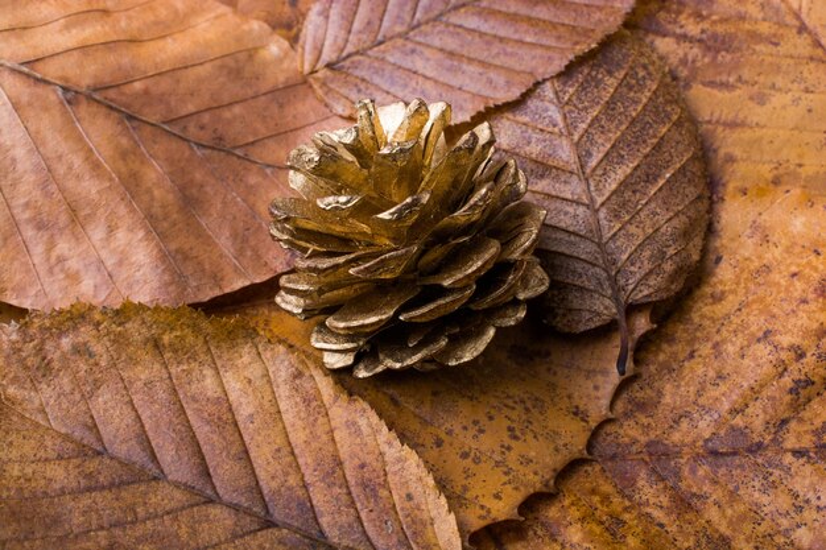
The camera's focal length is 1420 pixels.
Could you work out the distance between the brown leaf at (490, 412) and the curled leaf at (610, 185), in cm? No need to be exact. Reply in plain English.
Answer:
I get 4 cm.
What's the z-distance of the brown leaf at (490, 412) from the camera, in cm? No need to be exact. Reply in plain English.
Answer:
Close to 22 cm.
Please report the distance between the lens and the curled leaf at (610, 185). I need it in cm. No need to be exact. Reply in plain English.
Answer:
22 cm, roughly.
the camera and the surface at (673, 323) less than 10 cm apart?
Answer:
no
Please give distance of the surface at (673, 323) from the golden pine cone at (405, 240). I need it in cm. No need to be exact. Reply in plain English.
Answer:
I'd say 5 cm.
